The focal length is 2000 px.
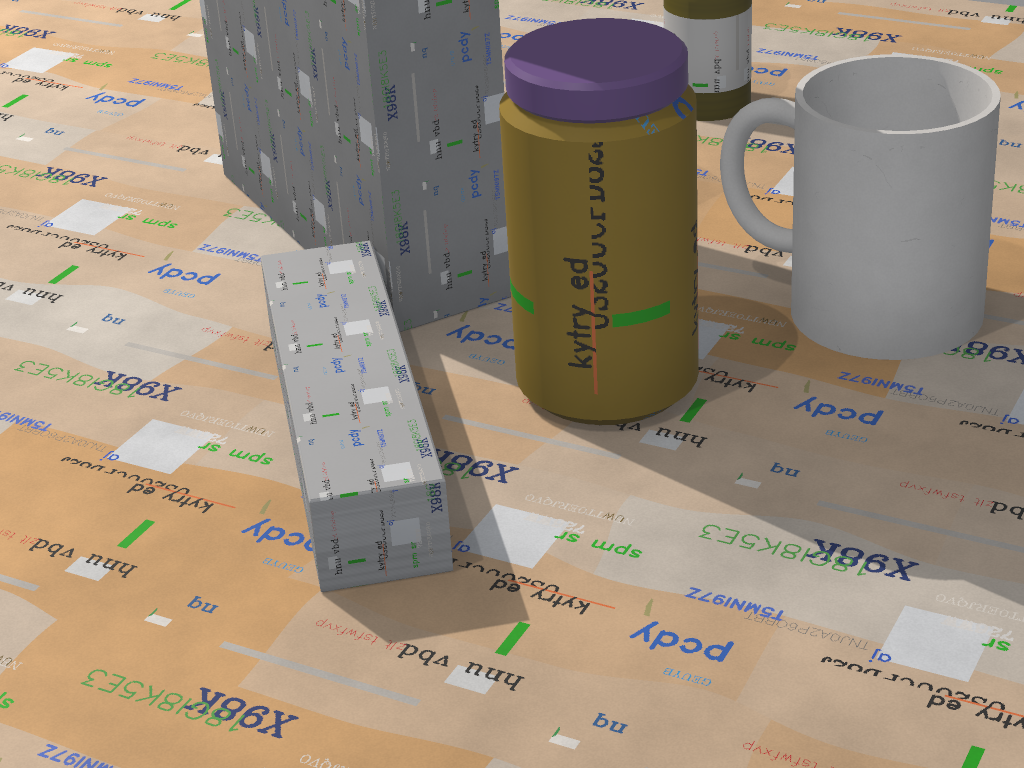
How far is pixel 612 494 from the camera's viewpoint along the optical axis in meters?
0.72

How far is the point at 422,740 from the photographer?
2.013 ft

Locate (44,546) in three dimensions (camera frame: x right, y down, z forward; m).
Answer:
(-0.167, 0.058, 0.714)

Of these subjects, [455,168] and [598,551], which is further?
[455,168]

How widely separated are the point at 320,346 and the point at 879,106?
252 mm

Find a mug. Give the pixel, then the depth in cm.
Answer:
(881, 201), 75.7 cm

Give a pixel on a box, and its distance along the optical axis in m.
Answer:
(355, 420), 0.702 m

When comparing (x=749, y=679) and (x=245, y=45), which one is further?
(x=245, y=45)

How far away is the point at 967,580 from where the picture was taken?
66.7 cm

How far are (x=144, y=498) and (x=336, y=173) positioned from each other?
6.90 inches

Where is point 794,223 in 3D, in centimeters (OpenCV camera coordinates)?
(11.3, -6.4, 80.1)

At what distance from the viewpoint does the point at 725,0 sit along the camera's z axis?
96.7 cm

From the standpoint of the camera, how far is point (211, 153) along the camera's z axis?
99.9 centimetres

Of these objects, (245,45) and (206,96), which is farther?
(206,96)

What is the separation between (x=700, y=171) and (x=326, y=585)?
1.159ft

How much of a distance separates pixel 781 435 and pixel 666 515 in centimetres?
6.7

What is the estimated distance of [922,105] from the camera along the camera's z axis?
812mm

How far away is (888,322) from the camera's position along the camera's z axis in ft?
2.57

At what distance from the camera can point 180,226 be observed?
3.050ft
